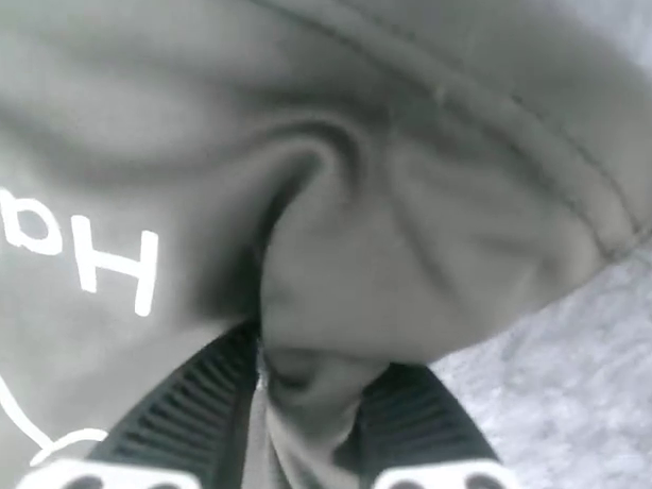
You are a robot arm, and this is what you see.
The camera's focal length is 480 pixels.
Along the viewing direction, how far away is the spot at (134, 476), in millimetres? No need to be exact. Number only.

78

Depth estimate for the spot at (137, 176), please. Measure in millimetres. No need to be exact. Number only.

113

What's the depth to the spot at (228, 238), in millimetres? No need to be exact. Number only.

117

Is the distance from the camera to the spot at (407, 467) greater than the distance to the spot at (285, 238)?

no

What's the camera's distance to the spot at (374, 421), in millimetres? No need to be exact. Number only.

90

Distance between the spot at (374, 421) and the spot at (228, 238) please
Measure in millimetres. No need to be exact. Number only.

55

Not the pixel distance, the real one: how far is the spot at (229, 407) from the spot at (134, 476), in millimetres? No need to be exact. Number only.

22

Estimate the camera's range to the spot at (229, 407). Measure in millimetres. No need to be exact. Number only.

95

